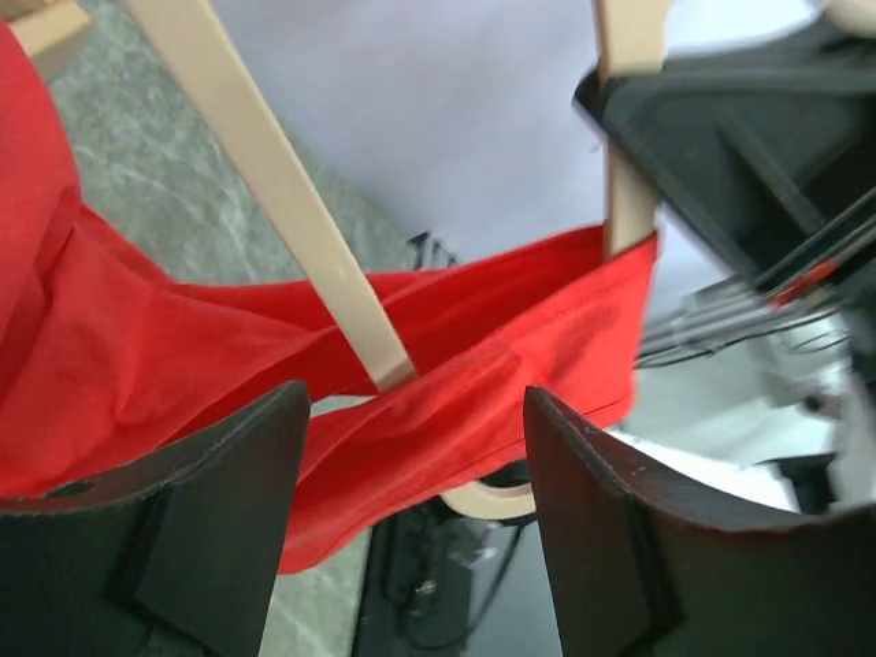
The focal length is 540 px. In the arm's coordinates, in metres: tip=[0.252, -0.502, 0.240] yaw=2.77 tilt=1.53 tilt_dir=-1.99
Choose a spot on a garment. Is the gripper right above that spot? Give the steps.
Garment: at (126, 359)
Going straight down, the gripper lands at: (80, 528)
Offset right in the picture ≈ -0.025 m (measured parallel to the ground, though from here the point appears right of the landing spot)
Offset up in the picture ≈ 0.065 m
Picture right, in the arm's axes = (cos(yaw), sin(yaw)) = (cos(2.77), sin(2.77)) = (-0.932, 0.363)
Picture up, in the arm's axes = (-sin(yaw), cos(yaw)) = (-0.363, -0.932)
Move = offset right × picture right + offset up × picture up = -0.025 × (-0.932, 0.363) + 0.065 × (-0.363, -0.932) = (0.000, -0.070) m
Goal = tip + move = (0.252, -0.502) + (0.000, -0.070) = (0.252, -0.572) m
Distance to move = √(0.000² + (-0.070)²) = 0.070 m
Lined up (within 0.02 m)? 0.070 ≥ 0.02, so no
